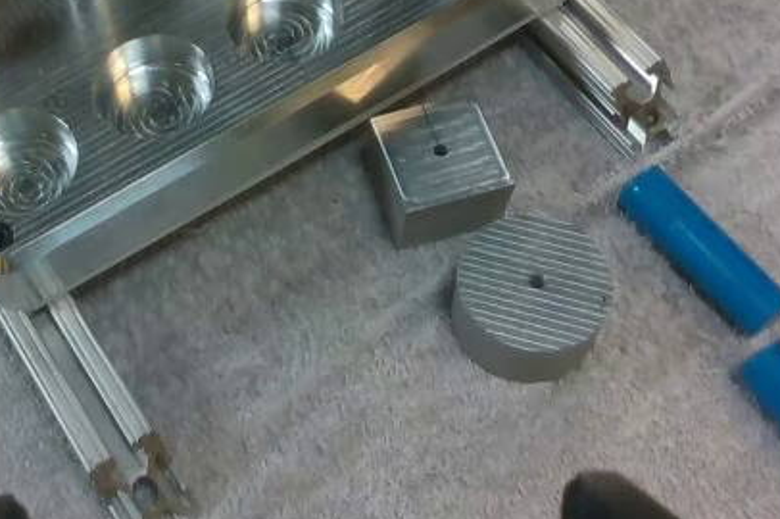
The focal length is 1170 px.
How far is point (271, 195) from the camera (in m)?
0.430
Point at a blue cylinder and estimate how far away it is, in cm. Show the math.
Pixel: (706, 256)
Opposite edges: (631, 181), (771, 321)
Span in the image = √((771 - 631)² + (321 - 181)²) = 198 px
Actual span ≈ 6.4 cm
Distance = focal length × actual span / span in the image = 1170 × 6.4 / 198 = 37.8 cm
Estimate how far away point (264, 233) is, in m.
0.423
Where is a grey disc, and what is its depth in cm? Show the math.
Pixel: (535, 285)
Opposite edges: (503, 377), (555, 222)
Span in the image = √((555 - 503)² + (377 - 222)²) = 163 px
Actual span ≈ 5.4 cm
Distance = focal length × actual span / span in the image = 1170 × 5.4 / 163 = 38.8 cm
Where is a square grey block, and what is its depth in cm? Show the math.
Pixel: (444, 181)
Opposite edges: (425, 107), (457, 234)
Span in the image = √((457 - 425)² + (234 - 107)²) = 131 px
Actual span ≈ 4.6 cm
Distance = focal length × actual span / span in the image = 1170 × 4.6 / 131 = 41.1 cm
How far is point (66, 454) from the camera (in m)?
0.388
